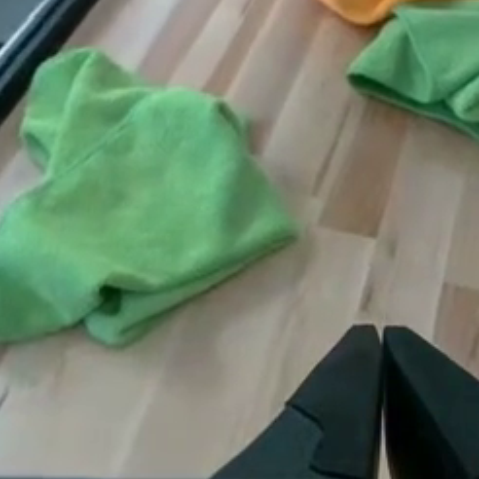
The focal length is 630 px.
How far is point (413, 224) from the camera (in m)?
0.40
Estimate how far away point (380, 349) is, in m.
0.09
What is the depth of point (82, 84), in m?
0.41
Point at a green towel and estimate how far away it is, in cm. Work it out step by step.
Location: (152, 213)
Edges: (88, 332), (194, 91)
Size in the image = √((194 − 88)² + (332 − 91)²) = 263 px
Physical size ≈ 16.0 cm
Distance = focal length × physical size / size in the image = 630 × 16.0 / 263 = 38.3 cm
